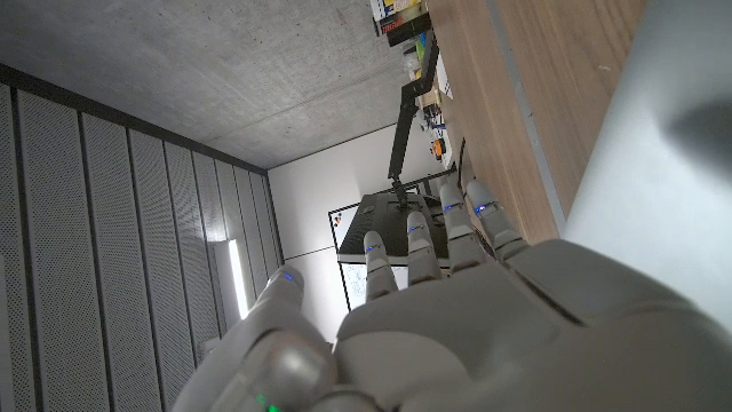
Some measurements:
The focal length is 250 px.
Query: What's the camera's distance to the surface at x=177, y=203 in metres?
Result: about 1.54 meters
Query: Give me the range from the camera to the surface at x=72, y=247. Answer in metres.
Result: about 1.04 meters
Query: Which is closer to where the photo was taken from, the surface at x=340, y=168 or the surface at x=514, y=55?
Result: the surface at x=514, y=55
Query: Give me the range from the camera to the surface at x=525, y=223. Answer in metres.
Result: about 0.34 meters
Query: Could you tell me how far apart the surface at x=170, y=150 and the surface at x=340, y=168 really are in metres?
Result: about 1.25 meters
Query: What's the distance to the surface at x=170, y=150 from the camera position in metres?
Result: about 1.58 meters
